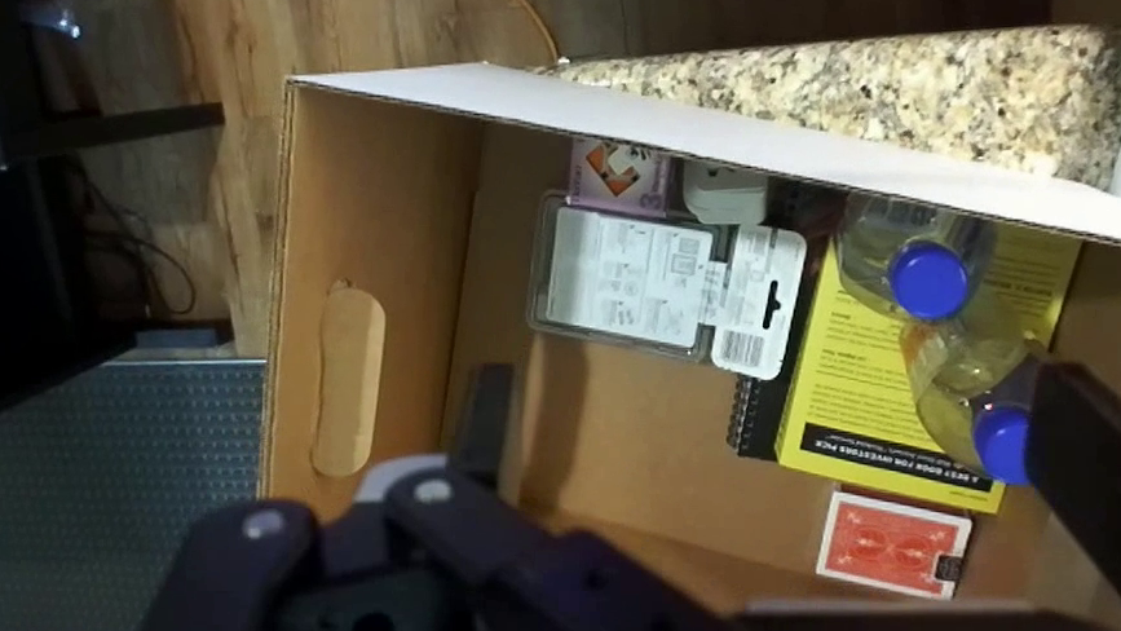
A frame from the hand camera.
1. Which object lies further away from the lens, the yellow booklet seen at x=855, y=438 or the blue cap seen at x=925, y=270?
the yellow booklet
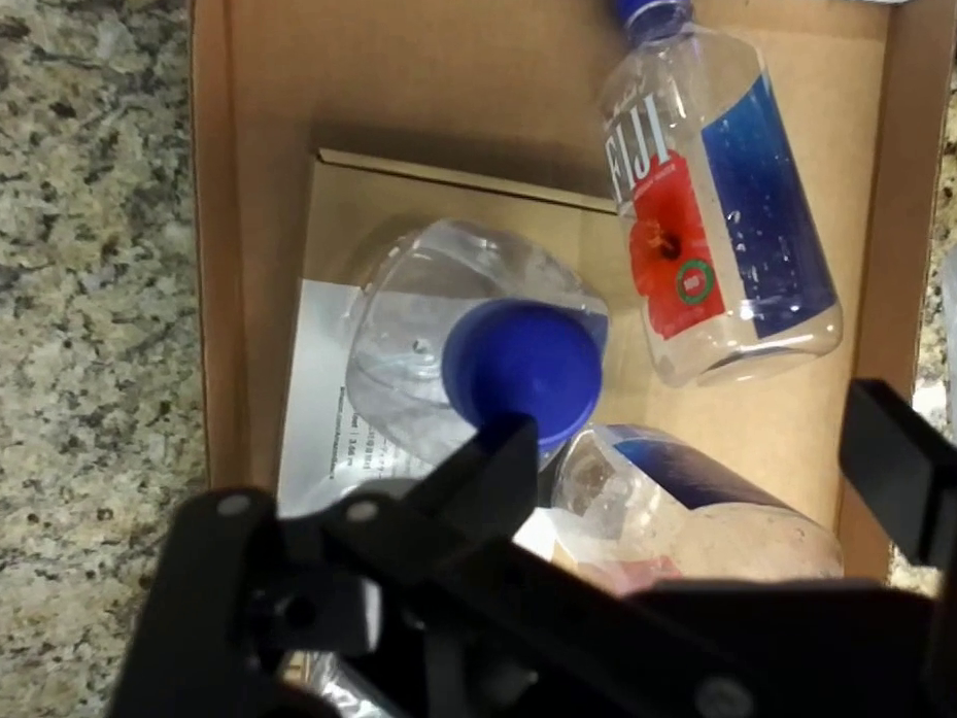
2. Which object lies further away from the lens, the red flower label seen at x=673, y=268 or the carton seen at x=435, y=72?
the carton
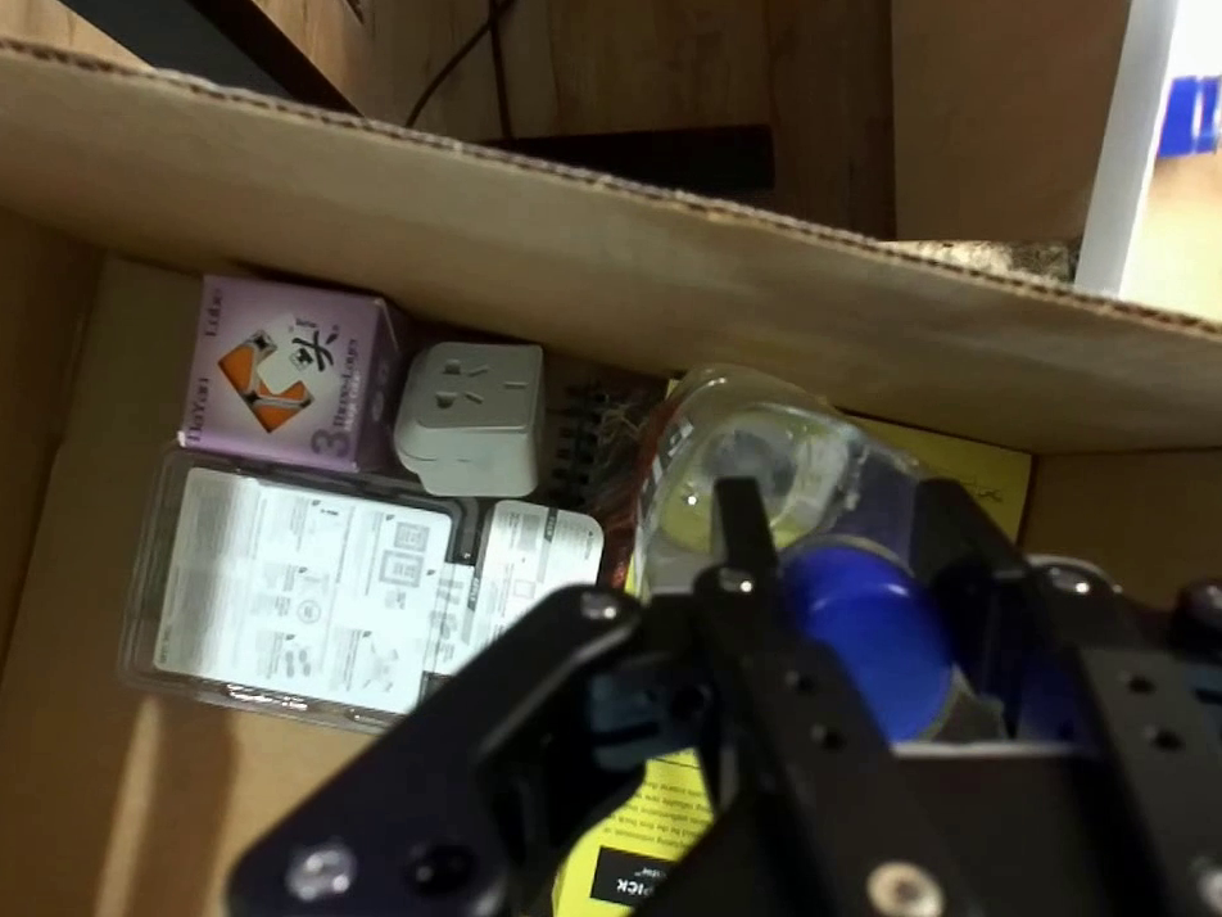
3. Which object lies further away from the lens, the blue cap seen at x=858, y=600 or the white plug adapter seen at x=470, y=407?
the white plug adapter
